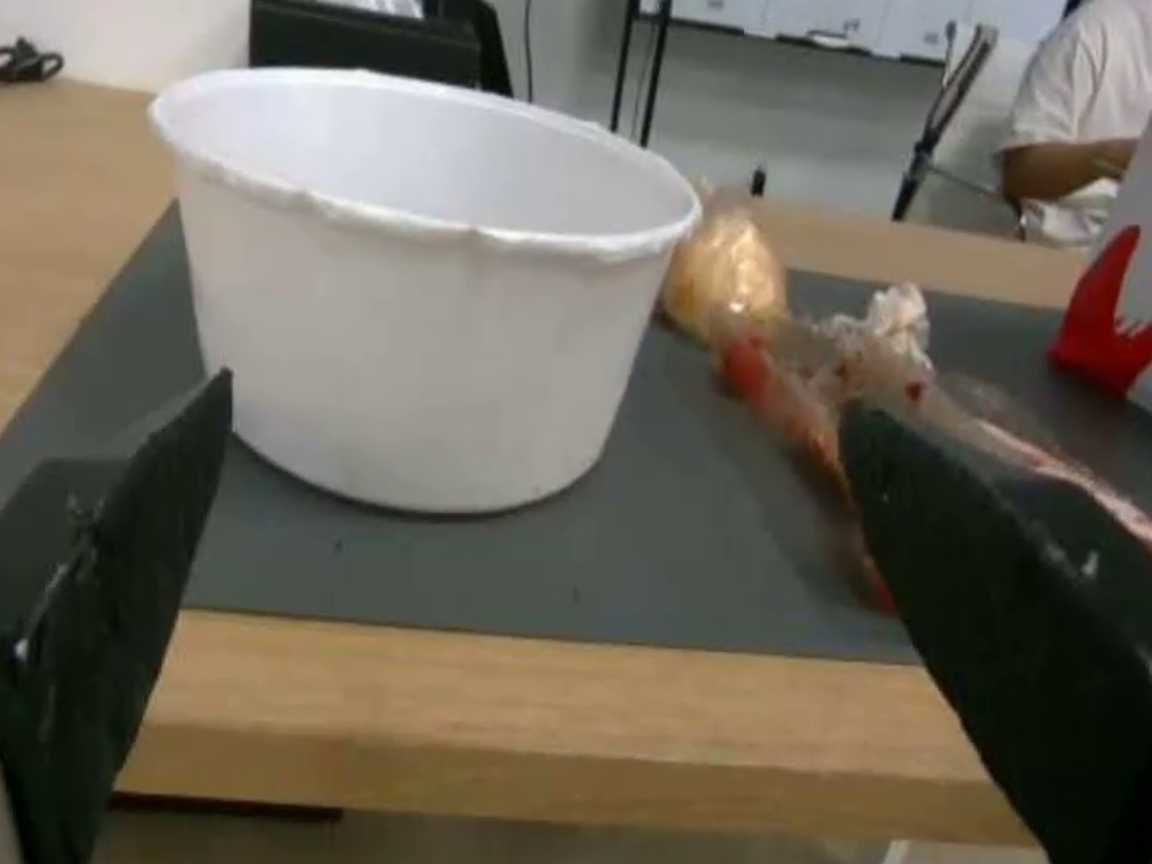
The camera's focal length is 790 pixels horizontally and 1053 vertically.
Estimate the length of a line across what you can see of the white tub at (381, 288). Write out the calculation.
True size ≈ 17.8 cm
Edge pixels: (187, 250), (638, 340)
Apparent size = sqrt((638 - 187)^2 + (340 - 250)^2) = 460 px
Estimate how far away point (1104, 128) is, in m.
1.88
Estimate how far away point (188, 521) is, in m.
0.11
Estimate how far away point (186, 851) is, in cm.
108.0
